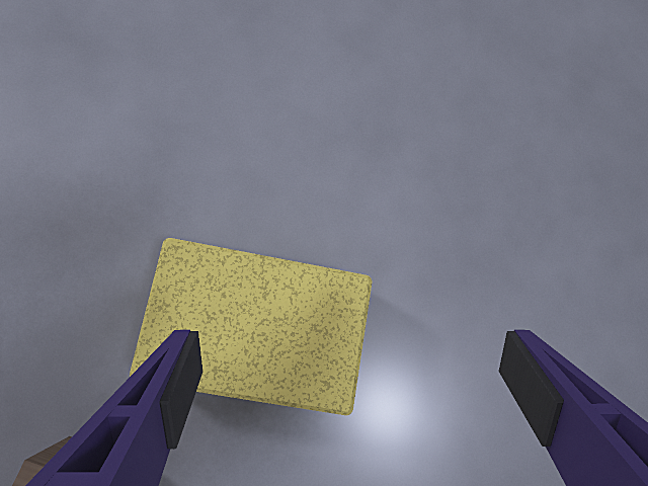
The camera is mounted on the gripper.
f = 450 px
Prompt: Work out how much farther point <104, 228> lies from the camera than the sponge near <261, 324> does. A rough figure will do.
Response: Along the optical axis, point <104, 228> is offset behind the sponge near <261, 324> by 0.03 m.

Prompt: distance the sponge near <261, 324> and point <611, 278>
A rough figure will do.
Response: The distance separating the sponge near <261, 324> and point <611, 278> is roughly 0.21 m.

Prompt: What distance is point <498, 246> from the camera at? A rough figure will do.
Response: The depth of point <498, 246> is 0.26 m.

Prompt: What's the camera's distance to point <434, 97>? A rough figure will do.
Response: Point <434, 97> has a depth from the camera of 0.27 m.

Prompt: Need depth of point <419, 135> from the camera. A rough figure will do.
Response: From where the picture was taken, point <419, 135> is about 0.26 m away.

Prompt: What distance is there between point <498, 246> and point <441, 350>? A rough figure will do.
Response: The real-world distance between point <498, 246> and point <441, 350> is approximately 0.07 m.

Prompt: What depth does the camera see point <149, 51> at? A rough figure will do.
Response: The distance between the camera and point <149, 51> comes out to 0.25 m.

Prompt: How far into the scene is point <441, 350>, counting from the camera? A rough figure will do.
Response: The distance from the camera to point <441, 350> is 0.24 m.

